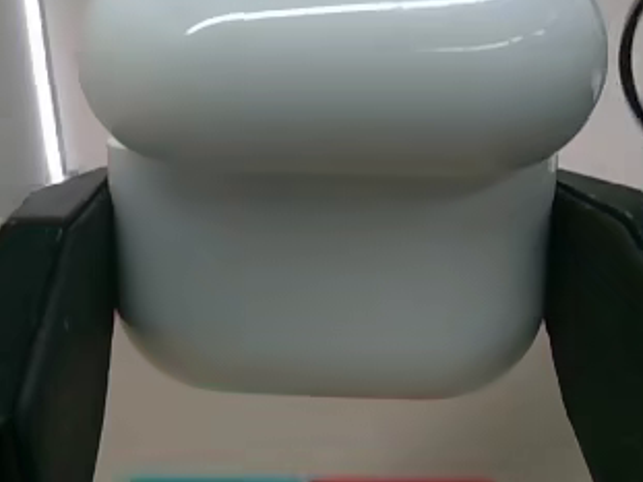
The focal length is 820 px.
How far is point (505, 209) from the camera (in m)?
0.085
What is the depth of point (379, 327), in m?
0.089
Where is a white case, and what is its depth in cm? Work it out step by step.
Position in the image: (346, 174)
Edges: (110, 173), (555, 179)
Size in pixels = √((555 − 110)² + (179 − 173)²) = 445 px
Physical size ≈ 4.8 cm
Depth = focal length × physical size ÷ size in pixels = 820 × 4.8 ÷ 445 = 8.8 cm
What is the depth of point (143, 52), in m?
0.075
